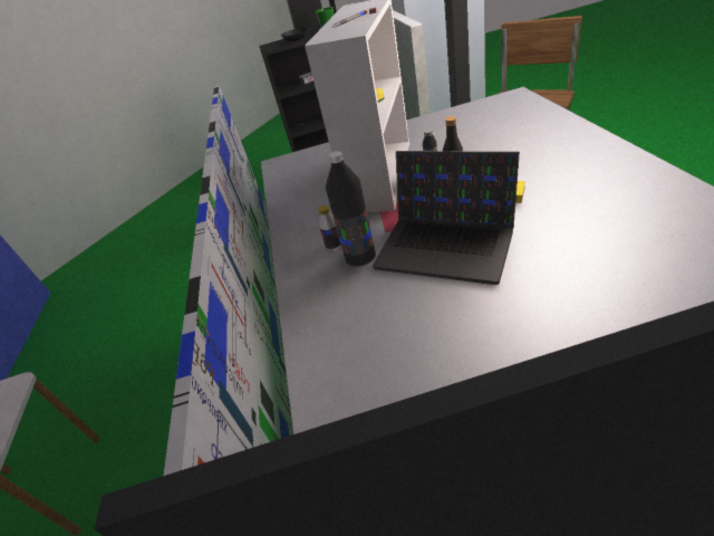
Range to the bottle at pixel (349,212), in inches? 42.9
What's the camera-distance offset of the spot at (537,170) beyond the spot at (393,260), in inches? 8.8
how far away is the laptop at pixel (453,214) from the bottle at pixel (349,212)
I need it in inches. 12.6
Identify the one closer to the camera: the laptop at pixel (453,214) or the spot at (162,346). laptop at pixel (453,214)
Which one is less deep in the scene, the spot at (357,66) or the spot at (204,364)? spot at (204,364)
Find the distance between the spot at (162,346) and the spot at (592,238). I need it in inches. 80.4
